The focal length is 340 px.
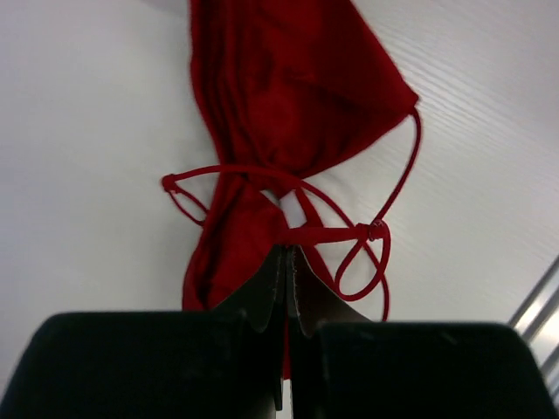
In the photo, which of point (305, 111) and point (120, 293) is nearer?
point (305, 111)

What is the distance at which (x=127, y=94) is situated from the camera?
0.817ft

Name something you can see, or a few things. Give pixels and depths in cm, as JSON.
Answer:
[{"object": "small dark-red fabric bra", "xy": [279, 87], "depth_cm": 23.2}]

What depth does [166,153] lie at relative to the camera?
0.841 ft

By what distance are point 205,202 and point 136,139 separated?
0.07m

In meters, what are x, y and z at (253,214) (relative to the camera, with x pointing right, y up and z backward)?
(-0.021, -0.003, -0.241)

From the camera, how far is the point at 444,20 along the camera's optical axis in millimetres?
234

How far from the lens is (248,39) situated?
8.56 inches

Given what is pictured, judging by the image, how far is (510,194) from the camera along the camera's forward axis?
0.26 metres

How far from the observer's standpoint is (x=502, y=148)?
0.817 ft

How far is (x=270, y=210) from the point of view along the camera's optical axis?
0.24 meters

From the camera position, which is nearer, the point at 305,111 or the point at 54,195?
the point at 305,111

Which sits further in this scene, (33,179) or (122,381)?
(33,179)

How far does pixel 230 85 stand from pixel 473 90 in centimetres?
17.2

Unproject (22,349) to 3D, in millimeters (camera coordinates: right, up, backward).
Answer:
(-226, -121, -292)

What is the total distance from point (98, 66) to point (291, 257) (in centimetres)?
22.0

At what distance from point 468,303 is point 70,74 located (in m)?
0.35

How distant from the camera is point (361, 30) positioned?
0.607 feet
